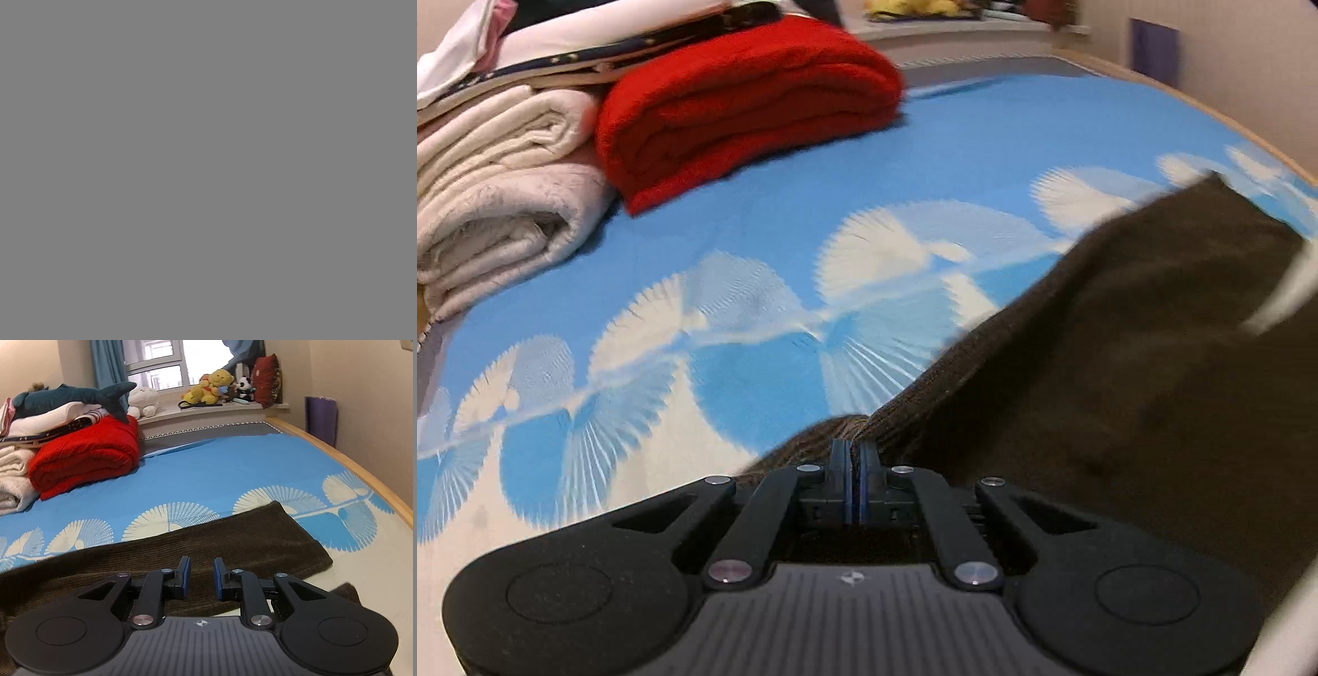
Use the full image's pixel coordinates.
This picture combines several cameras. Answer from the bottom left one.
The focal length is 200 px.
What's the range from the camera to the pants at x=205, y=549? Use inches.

16.3 inches

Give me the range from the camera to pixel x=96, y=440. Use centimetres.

69.6 centimetres

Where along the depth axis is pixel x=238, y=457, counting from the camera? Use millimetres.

799 millimetres

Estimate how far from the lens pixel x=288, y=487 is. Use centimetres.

58.6 centimetres

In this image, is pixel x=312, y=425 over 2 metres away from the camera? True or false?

False

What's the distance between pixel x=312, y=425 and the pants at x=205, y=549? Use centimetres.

106.8 centimetres

